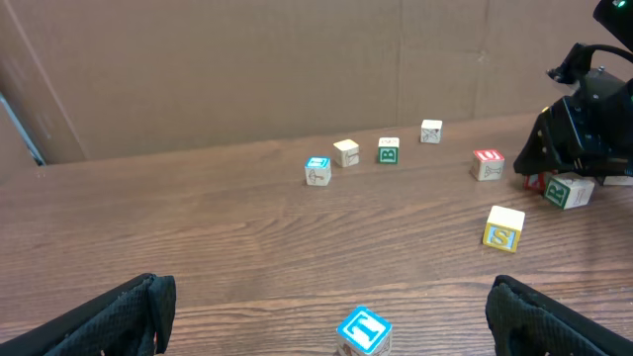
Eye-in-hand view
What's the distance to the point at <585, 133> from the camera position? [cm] 31.4 centimetres
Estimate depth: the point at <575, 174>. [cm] 36.7 centimetres
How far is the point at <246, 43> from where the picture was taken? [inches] 22.1 inches
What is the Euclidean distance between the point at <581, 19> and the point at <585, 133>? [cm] 36.9 centimetres
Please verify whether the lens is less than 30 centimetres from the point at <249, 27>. No
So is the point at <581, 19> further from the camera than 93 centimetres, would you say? No
